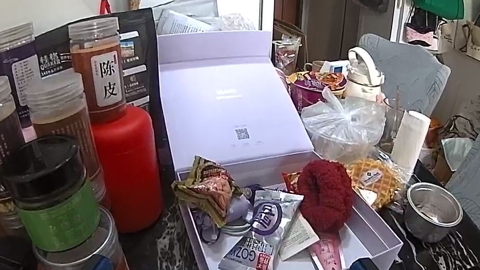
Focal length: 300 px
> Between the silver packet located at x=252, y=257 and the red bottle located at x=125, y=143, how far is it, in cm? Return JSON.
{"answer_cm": 19.3}
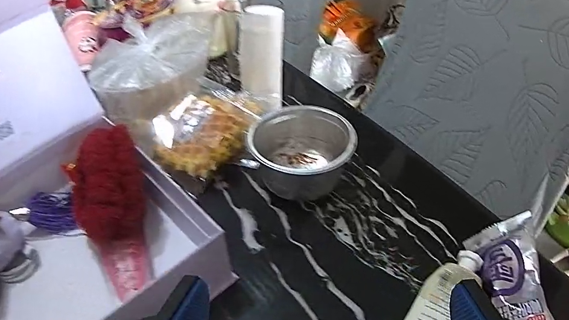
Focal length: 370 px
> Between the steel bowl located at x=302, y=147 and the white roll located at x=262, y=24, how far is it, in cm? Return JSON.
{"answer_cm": 14.5}
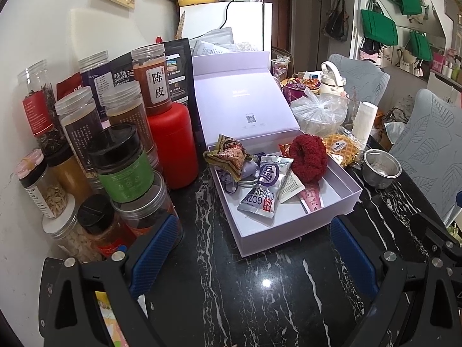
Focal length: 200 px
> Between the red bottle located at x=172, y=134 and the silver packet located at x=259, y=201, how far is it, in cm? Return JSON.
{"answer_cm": 18.4}
